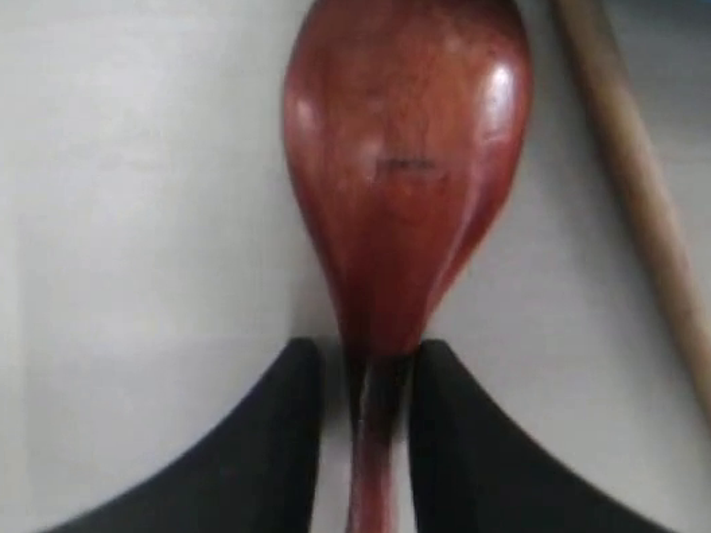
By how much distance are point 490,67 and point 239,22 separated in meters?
0.038

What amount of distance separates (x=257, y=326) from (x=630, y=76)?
0.072 m

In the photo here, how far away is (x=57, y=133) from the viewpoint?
102mm

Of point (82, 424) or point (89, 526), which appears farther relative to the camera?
point (82, 424)

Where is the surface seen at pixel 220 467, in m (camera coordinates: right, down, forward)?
(-0.015, 0.022, 0.075)

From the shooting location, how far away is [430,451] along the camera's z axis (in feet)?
0.358

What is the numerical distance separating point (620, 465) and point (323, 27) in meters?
0.093

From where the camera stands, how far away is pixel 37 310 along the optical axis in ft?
0.367

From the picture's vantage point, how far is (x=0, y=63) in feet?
0.322

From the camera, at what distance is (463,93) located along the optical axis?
0.292 ft

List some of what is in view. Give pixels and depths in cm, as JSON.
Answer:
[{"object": "chopstick", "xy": [652, 221], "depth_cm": 10.7}, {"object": "spoon", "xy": [403, 154], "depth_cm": 9.1}]

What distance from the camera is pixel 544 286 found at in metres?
0.113

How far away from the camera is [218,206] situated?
0.350 ft

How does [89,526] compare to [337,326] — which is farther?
[337,326]

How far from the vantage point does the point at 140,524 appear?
62 millimetres

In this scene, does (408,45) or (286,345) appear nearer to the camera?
(408,45)

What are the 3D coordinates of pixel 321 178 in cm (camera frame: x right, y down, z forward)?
(-0.5, -1.3, 9.5)

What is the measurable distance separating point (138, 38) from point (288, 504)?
0.072 metres
